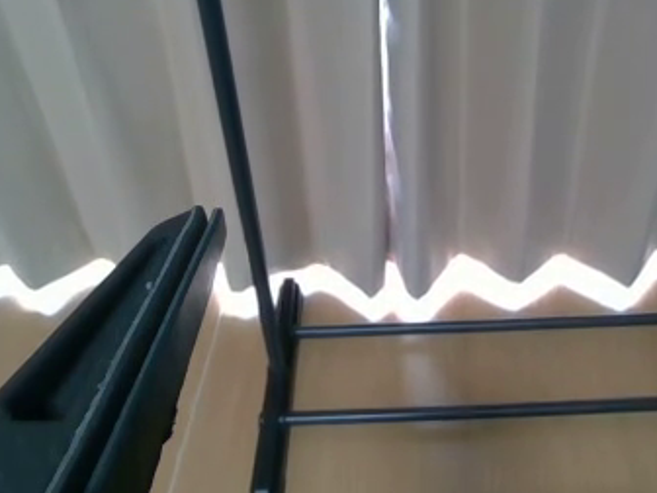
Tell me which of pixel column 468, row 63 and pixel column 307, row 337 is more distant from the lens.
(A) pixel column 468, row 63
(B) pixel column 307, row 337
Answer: B
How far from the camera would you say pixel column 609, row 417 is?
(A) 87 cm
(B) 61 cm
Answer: A
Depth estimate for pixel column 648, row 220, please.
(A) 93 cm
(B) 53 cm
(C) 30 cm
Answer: A
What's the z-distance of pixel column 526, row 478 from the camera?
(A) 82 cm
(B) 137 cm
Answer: A
